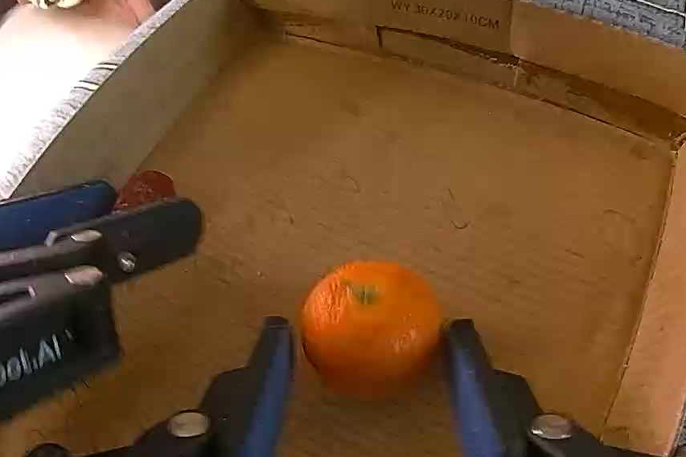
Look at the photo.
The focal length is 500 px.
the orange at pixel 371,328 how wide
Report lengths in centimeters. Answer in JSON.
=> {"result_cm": 3.4}
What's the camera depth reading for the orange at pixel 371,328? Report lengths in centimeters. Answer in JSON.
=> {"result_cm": 10.7}
